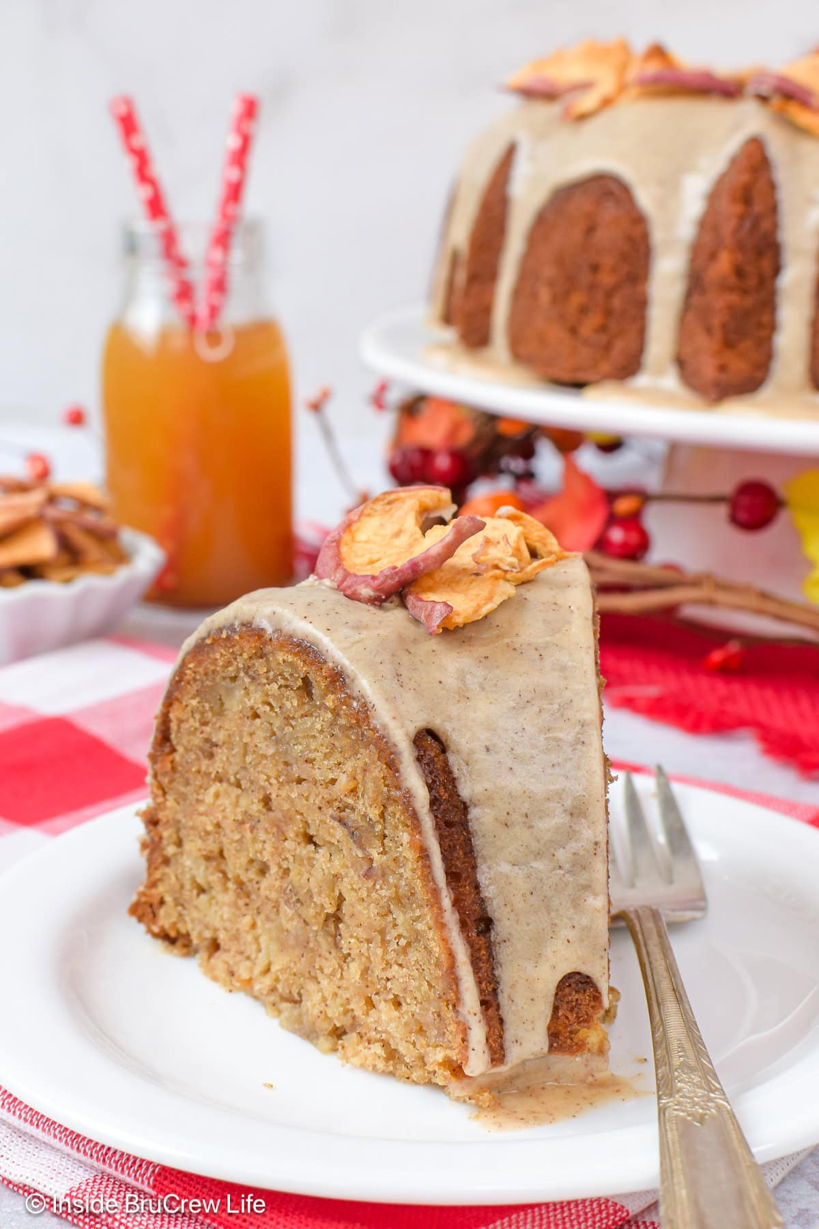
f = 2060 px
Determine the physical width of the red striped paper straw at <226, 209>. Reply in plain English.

Around 0.3 inches across.

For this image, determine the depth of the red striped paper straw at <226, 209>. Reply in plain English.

That's 27.0 inches.

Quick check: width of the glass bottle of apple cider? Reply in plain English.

Somewhere near 2.5 inches.

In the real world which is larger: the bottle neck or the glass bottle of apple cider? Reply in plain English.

Probably the glass bottle of apple cider.

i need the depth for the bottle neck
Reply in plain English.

Roughly 27.6 inches from the viewpoint.

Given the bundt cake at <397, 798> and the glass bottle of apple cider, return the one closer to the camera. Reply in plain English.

Closer: the bundt cake

